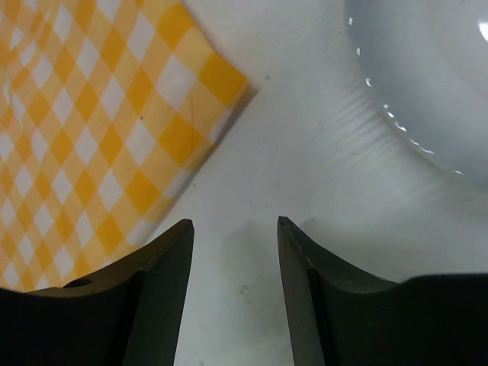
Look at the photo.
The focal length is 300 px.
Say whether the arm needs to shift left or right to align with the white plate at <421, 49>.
The white plate at <421, 49>? right.

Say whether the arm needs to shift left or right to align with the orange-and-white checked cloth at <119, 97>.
The orange-and-white checked cloth at <119, 97>? left.

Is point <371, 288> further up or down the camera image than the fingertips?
Point <371, 288> is further down in the camera image.

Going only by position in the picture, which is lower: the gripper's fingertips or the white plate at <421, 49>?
In the picture, the gripper's fingertips appear lower than the white plate at <421, 49>.

